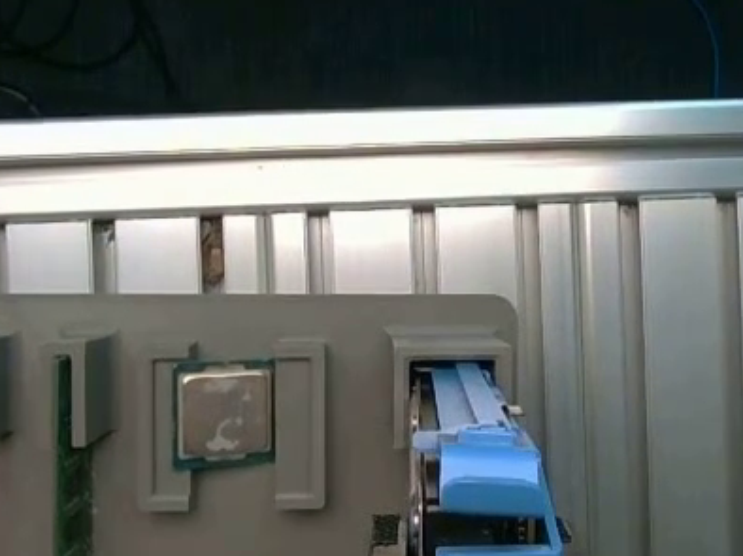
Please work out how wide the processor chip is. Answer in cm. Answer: That'd be about 3.3 centimetres.
